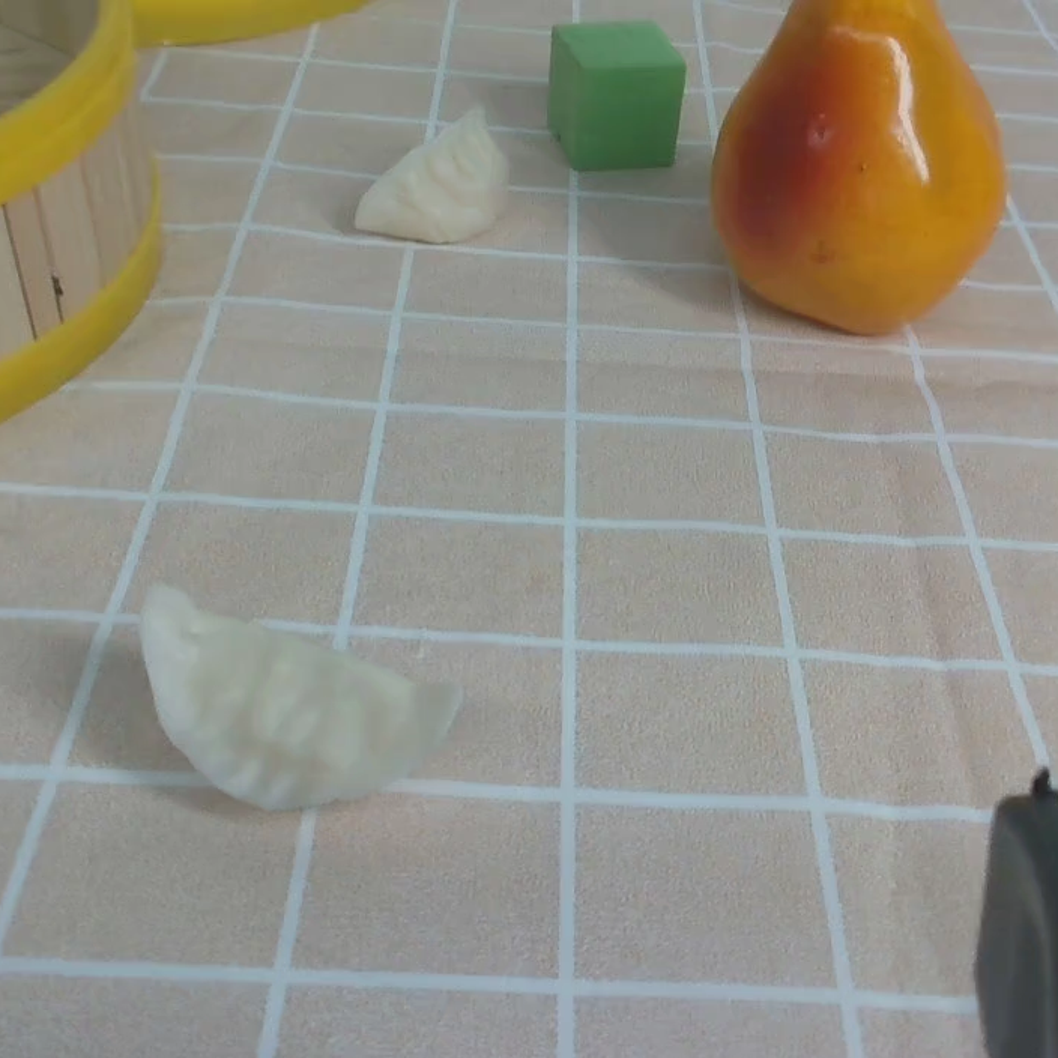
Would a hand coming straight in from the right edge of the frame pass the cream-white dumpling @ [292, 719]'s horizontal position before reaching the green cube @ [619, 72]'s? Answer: no
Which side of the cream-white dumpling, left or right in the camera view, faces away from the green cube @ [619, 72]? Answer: left
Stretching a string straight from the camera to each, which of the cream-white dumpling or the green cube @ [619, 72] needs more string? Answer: the green cube
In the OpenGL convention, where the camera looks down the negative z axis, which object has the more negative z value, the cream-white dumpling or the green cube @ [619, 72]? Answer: the green cube
